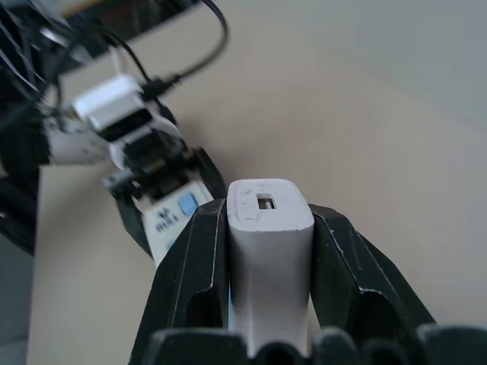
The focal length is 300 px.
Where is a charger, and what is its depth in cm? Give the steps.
Location: (268, 227)
Edges: (231, 266), (310, 265)
Apparent span = sqrt((310 - 231)**2 + (266 - 265)**2) = 79 px
Actual span ~ 2.1 cm
Depth = focal length * actual span / apparent span = 300 * 2.1 / 79 = 8.0 cm
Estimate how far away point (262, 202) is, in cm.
8.9
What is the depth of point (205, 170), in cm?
24.7
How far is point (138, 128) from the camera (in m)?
0.235
